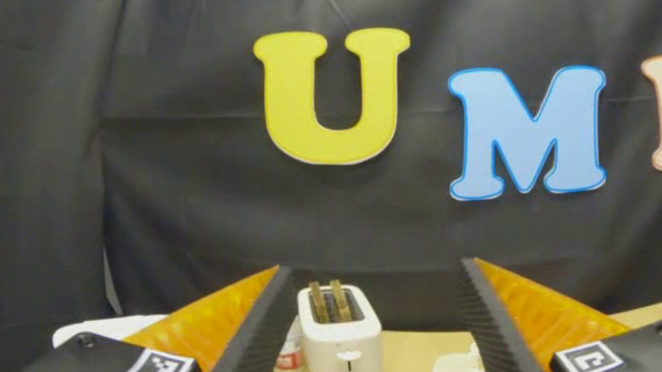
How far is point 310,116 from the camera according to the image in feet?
2.631

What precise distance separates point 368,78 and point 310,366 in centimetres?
68.0

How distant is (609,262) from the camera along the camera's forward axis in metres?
0.669

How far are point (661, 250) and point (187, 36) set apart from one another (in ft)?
4.424

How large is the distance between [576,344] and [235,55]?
35.10 inches

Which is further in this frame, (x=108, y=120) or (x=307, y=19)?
(x=108, y=120)

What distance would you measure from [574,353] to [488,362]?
37 millimetres

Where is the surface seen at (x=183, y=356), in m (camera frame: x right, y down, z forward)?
(-0.044, 0.060, 0.094)

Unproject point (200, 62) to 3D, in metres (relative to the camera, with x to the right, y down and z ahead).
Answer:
(-0.335, -0.334, 0.841)

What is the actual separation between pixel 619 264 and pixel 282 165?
2.735 ft

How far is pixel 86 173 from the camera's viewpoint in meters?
0.888

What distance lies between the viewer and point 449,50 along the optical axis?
2.354 feet

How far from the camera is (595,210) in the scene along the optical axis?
0.670 meters

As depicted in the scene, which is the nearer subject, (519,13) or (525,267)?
(519,13)

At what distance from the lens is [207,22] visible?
82.9cm

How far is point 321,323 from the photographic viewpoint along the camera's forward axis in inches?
25.76

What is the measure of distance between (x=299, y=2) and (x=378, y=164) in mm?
468

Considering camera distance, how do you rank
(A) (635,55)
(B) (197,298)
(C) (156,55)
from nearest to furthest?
(A) (635,55), (C) (156,55), (B) (197,298)

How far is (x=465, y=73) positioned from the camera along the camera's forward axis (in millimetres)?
714

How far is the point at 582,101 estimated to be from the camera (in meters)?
0.648

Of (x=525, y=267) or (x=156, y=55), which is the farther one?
(x=156, y=55)

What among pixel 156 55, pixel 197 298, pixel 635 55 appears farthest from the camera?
pixel 197 298

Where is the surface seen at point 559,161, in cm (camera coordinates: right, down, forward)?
(48.3, -3.8, 68.6)
